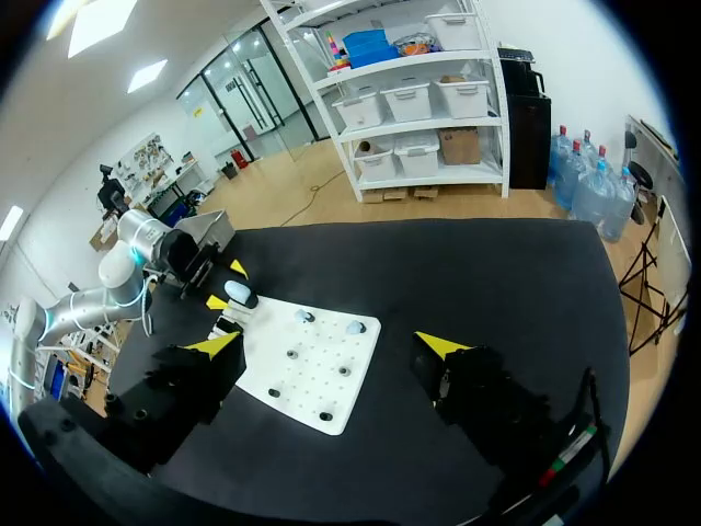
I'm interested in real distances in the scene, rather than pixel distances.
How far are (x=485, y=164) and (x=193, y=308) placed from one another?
5.951 feet

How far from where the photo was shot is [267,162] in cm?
352.1

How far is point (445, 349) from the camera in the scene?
0.254 feet

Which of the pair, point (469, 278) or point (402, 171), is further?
point (402, 171)

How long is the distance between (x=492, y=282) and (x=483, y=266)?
2.8 centimetres

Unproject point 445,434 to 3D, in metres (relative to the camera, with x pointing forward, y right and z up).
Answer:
(0.166, 0.112, -0.185)

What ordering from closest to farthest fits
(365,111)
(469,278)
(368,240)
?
(469,278), (368,240), (365,111)

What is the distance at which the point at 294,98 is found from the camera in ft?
9.23

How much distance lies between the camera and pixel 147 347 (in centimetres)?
43.6

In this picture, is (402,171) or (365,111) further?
(402,171)

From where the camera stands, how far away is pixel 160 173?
2.92m

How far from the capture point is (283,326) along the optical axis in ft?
1.10

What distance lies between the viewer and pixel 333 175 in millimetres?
2303

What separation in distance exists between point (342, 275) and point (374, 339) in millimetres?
127

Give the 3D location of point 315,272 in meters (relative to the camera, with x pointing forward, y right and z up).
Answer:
(0.397, -0.035, -0.028)

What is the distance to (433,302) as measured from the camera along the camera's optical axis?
0.913 ft

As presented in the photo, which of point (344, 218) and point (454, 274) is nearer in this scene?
point (454, 274)

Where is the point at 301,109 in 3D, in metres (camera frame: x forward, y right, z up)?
(2.942, -0.521, 2.195)

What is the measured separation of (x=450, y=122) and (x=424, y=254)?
1.18 meters

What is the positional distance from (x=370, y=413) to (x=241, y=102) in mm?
4299

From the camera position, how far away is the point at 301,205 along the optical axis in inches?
83.78

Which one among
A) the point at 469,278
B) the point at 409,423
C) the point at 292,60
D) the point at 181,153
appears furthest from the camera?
the point at 181,153

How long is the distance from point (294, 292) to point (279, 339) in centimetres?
9.0
